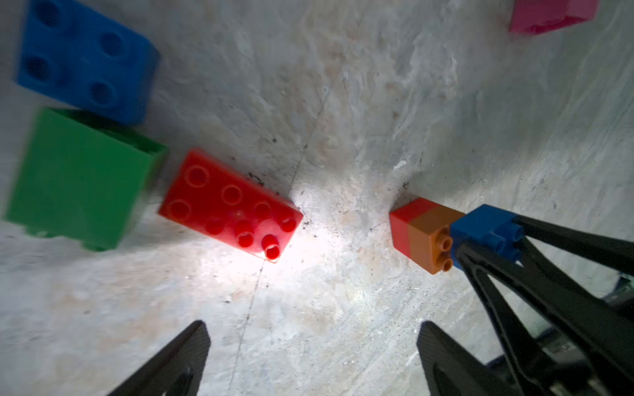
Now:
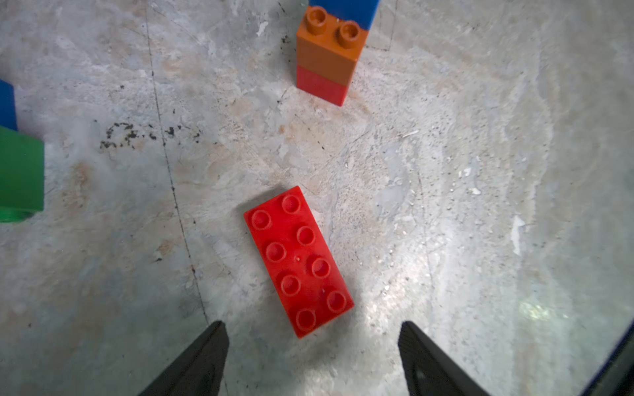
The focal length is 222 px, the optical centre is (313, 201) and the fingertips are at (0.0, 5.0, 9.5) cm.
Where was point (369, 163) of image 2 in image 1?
[386, 295]
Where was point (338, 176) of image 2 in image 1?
[366, 295]
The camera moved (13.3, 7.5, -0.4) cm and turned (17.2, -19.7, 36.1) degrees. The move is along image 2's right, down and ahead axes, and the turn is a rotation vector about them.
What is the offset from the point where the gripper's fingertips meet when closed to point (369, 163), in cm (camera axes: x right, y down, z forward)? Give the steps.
In image 1: (386, 295)
Lens distortion: small
Without the rotation = (386, 295) rotated by (-17.2, 19.7, -36.1) degrees = (601, 297)
Parallax in x = 601 - 369 = 232 px
Pixels from centre = 601 - 313 = 288 px
Depth = (focal length · move right - pixels from centre · move ahead) / parallax = (222 · 13.3 - 288 · (-0.4)) / 232 = (2952.6 - (-115.2)) / 232 = 3067.8 / 232 = 13.2 cm
Right of the camera = (x - centre x) · depth / focal length = (369 - 313) · 13.2 / 222 = 3.3 cm
Down from the camera = (y - centre y) · depth / focal length = (163 - 201) · 13.2 / 222 = -2.3 cm
Offset = (right, down, depth) - fingertips = (3.3, -2.3, 13.2) - (0.0, 5.0, 9.5) = (3.3, -7.3, 3.7) cm
Between the fingers? no
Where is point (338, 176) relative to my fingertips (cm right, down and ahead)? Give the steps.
In image 1: (366, 295)
Lens distortion: small
Without the rotation = (366, 295) rotated by (-17.2, 19.7, -36.1) degrees = (570, 312)
Parallax in x = 570 - 338 = 232 px
Pixels from centre = 570 - 313 = 257 px
Depth = (focal length · move right - pixels from centre · move ahead) / parallax = (222 · 13.3 - 257 · (-0.4)) / 232 = (2952.6 - (-102.8)) / 232 = 3055.4 / 232 = 13.2 cm
Right of the camera = (x - centre x) · depth / focal length = (338 - 313) · 13.2 / 222 = 1.5 cm
Down from the camera = (y - centre y) · depth / focal length = (176 - 201) · 13.2 / 222 = -1.5 cm
Offset = (right, down, depth) - fingertips = (1.5, -1.5, 13.2) - (0.0, 5.0, 9.5) = (1.5, -6.5, 3.7) cm
Between the fingers? no
